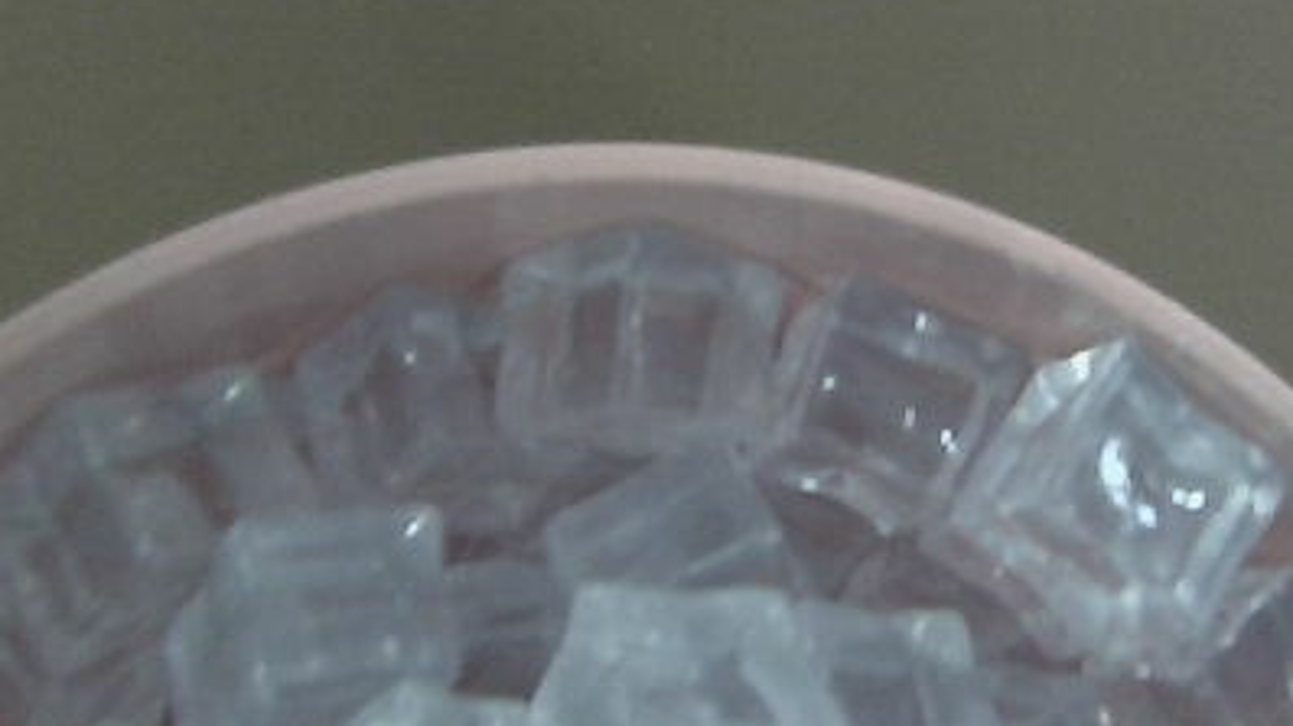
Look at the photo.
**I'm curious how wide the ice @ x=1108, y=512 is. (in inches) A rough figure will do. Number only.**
1

